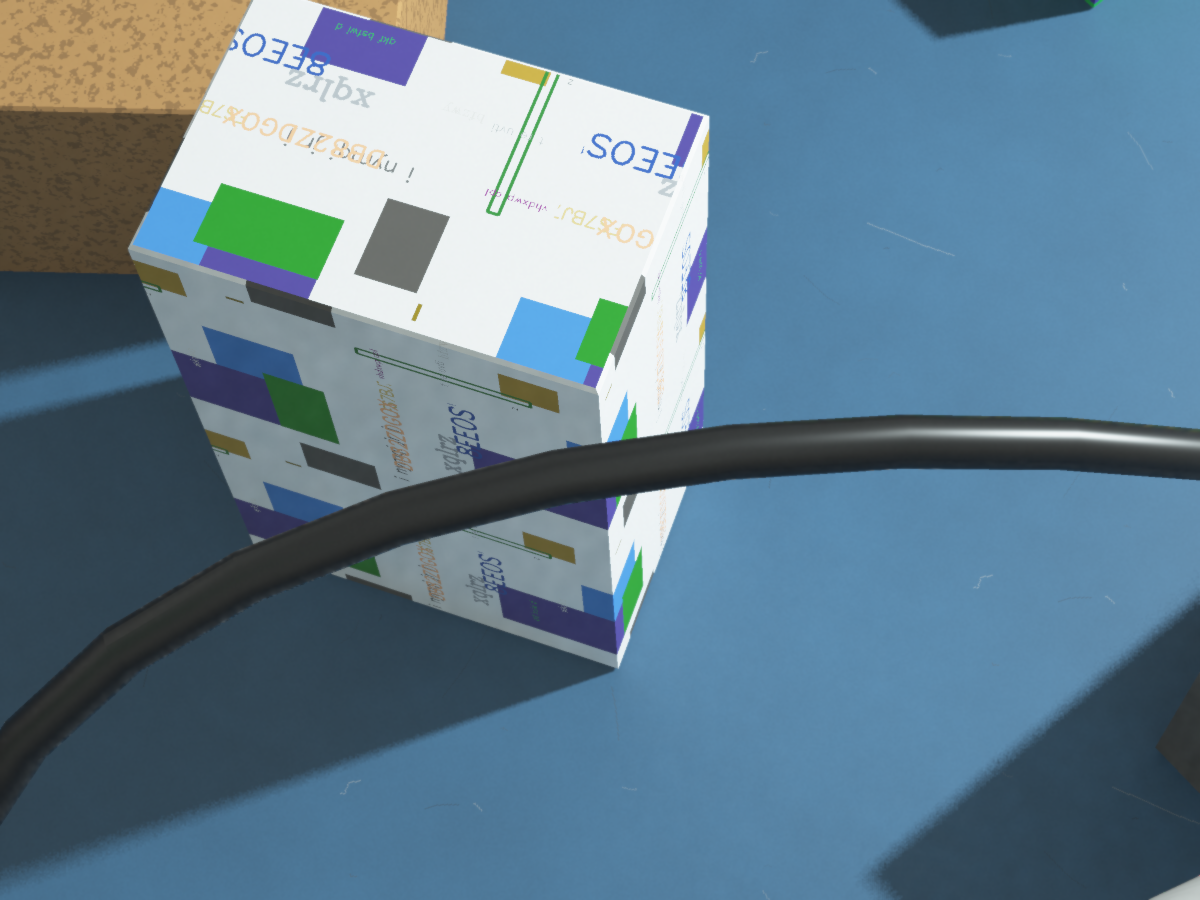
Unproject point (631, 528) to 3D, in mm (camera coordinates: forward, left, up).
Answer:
(523, -7, -17)

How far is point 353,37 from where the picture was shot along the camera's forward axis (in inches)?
18.41

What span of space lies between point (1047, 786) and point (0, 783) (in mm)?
333

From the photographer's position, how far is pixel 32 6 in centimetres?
56.0

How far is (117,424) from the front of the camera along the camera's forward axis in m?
0.602

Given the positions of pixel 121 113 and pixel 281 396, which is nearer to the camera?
pixel 281 396

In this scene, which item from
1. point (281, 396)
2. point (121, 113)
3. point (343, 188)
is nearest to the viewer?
point (343, 188)

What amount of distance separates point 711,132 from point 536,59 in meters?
0.052

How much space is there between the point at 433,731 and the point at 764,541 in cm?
9.2

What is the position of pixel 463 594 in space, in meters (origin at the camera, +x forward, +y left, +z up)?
(0.562, 0.032, -0.034)

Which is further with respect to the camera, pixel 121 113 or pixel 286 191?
pixel 121 113

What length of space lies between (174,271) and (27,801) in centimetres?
16.8

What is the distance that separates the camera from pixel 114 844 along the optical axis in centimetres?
55.8

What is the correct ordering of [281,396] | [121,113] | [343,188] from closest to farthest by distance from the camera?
[343,188], [281,396], [121,113]

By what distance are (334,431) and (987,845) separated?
0.179 m

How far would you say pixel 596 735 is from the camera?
565mm

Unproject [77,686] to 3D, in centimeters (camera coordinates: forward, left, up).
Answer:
(26.7, 5.8, -2.6)

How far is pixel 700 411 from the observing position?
0.573 meters

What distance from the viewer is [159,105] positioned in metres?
0.547

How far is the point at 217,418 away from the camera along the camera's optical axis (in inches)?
20.26

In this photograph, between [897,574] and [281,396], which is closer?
[281,396]

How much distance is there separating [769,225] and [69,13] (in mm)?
182

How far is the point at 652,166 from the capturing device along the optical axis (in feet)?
1.488
